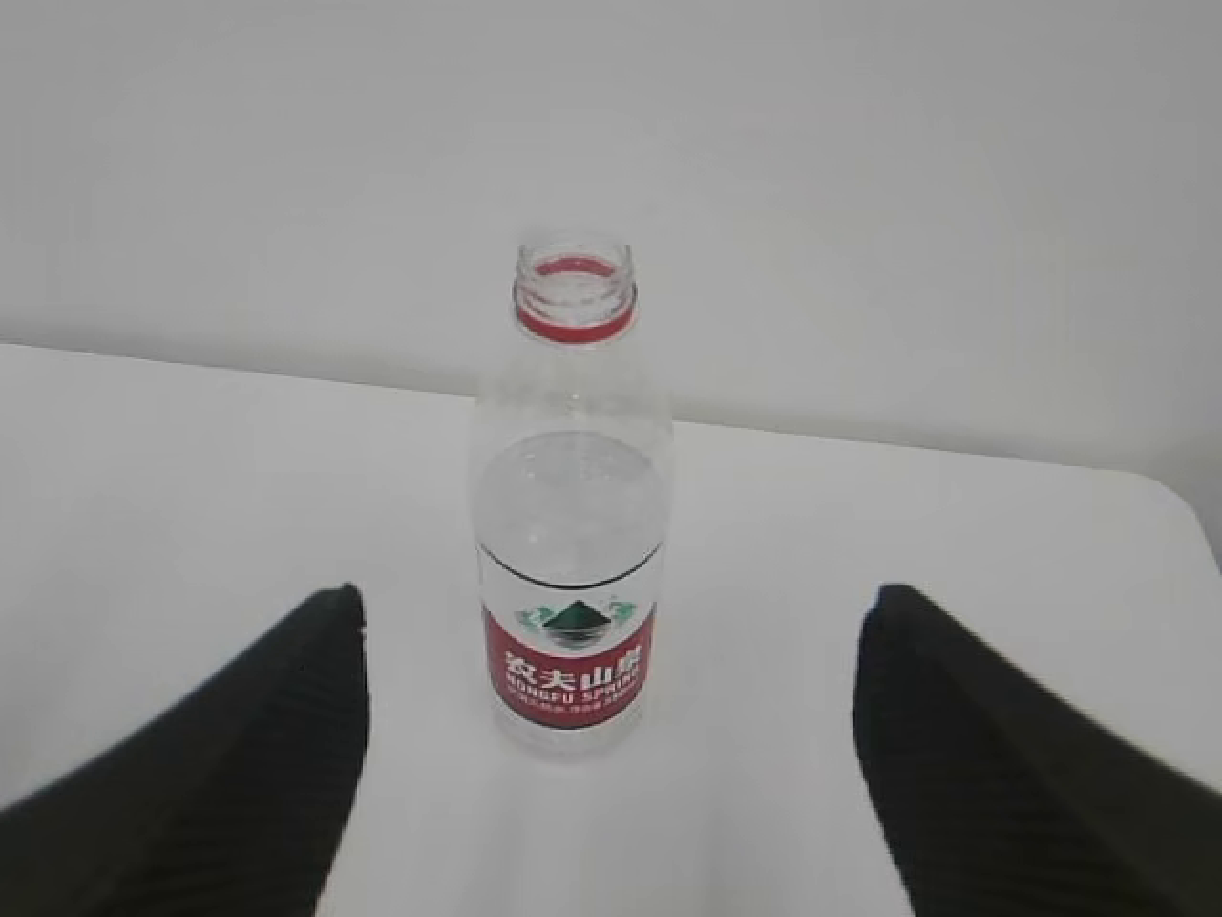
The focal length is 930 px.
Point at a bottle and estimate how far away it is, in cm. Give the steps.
Position in the image: (568, 514)
Endpoints: (468, 487), (670, 496)
Size in pixels = sqrt((670 - 468)^2 + (496 - 487)^2) = 202 px
True size ≈ 6.2 cm
Distance = focal length * true size / size in pixels = 930 * 6.2 / 202 = 28.5 cm
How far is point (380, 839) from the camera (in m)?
0.346
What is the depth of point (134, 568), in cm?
43.0
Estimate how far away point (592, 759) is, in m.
0.370
